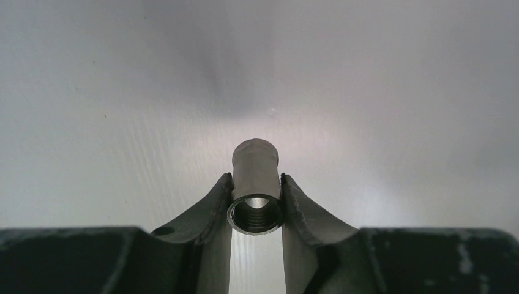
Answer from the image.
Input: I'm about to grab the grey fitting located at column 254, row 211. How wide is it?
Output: 20 mm
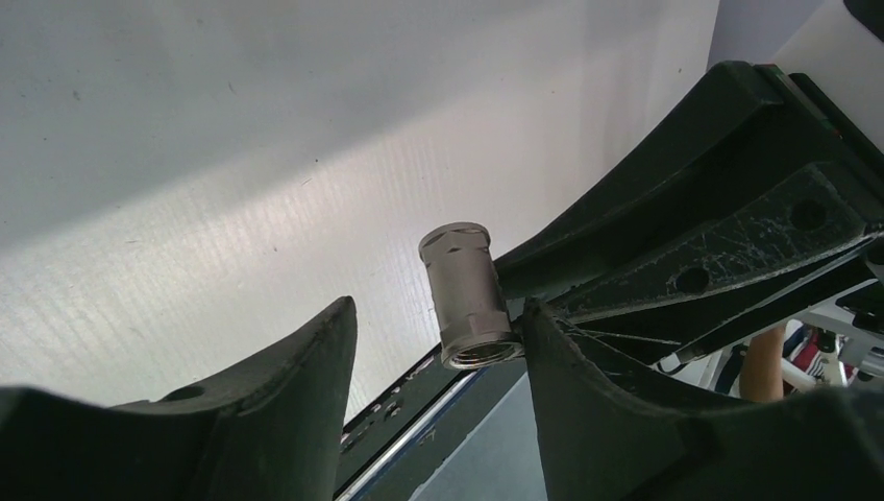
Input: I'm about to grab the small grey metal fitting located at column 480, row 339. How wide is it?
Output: 21 mm
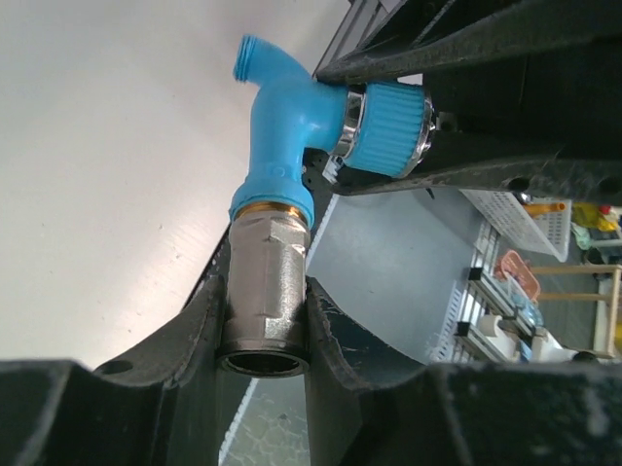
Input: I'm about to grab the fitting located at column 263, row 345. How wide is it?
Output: 23 mm
